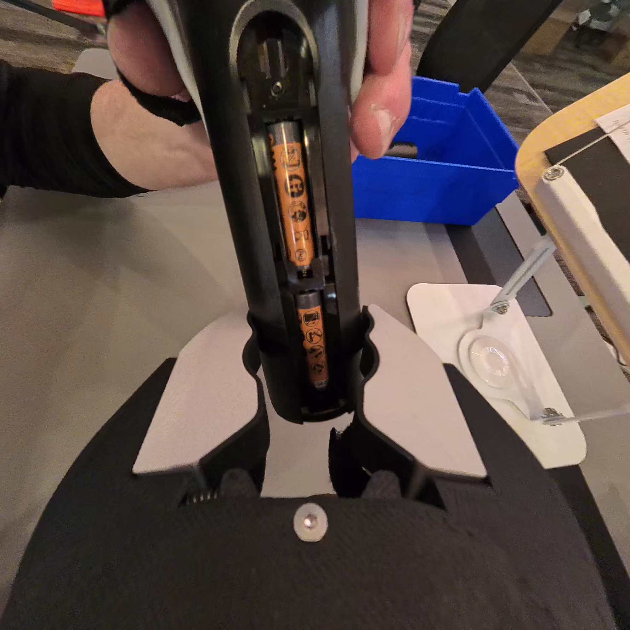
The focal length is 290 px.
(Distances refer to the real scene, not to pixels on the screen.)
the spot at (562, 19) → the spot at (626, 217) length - 5016 mm.
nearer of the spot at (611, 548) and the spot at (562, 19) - The spot at (611, 548).
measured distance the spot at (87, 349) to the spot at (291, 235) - 272 mm.
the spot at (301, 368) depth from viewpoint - 111 mm.
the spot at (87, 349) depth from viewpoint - 263 mm.
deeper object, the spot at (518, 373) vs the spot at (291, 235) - The spot at (518, 373).
